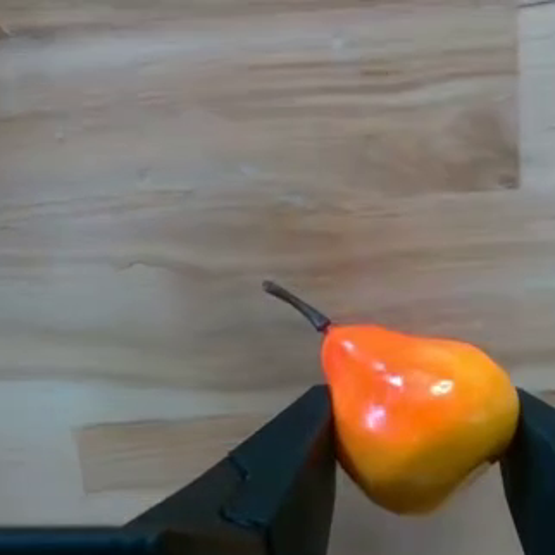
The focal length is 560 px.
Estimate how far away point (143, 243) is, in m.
0.111
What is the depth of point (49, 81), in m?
0.104
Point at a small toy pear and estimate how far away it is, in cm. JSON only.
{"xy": [419, 414], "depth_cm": 8.2}
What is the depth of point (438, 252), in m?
0.115
